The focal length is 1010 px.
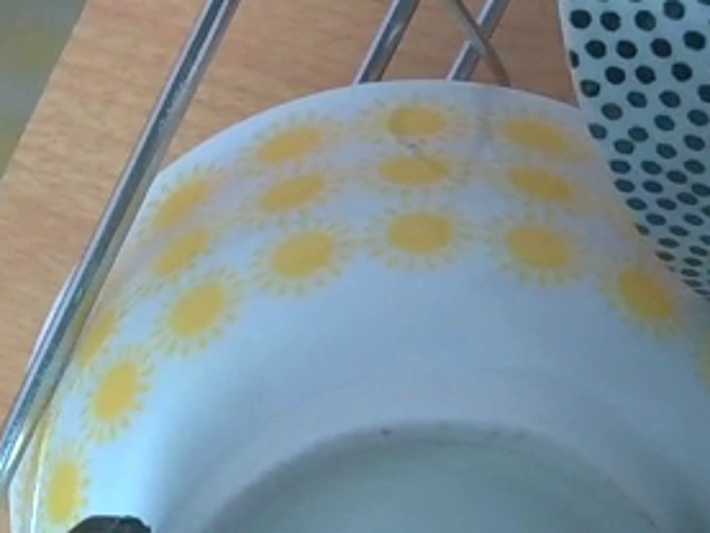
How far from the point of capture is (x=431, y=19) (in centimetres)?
19.9

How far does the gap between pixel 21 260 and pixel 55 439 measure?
11.9 centimetres

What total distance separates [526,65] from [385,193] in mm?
88

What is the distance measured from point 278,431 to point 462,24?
0.393 ft

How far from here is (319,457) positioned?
3.61 inches

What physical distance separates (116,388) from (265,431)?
0.023 m

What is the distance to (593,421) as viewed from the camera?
0.096 meters

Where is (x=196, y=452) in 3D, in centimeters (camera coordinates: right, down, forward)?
(-1.6, 1.8, 10.3)

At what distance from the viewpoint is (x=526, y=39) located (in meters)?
0.192

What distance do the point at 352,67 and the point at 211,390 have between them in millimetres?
113

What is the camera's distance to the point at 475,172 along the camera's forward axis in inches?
4.63

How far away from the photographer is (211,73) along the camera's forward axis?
0.706 ft

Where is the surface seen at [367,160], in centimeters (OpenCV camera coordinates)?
(0.2, -1.3, 12.0)

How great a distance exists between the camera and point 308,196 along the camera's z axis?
0.384 ft

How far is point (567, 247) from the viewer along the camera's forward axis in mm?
112

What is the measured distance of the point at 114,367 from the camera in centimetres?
11.4

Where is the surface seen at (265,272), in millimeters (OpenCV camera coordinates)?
(-10, 1, 111)
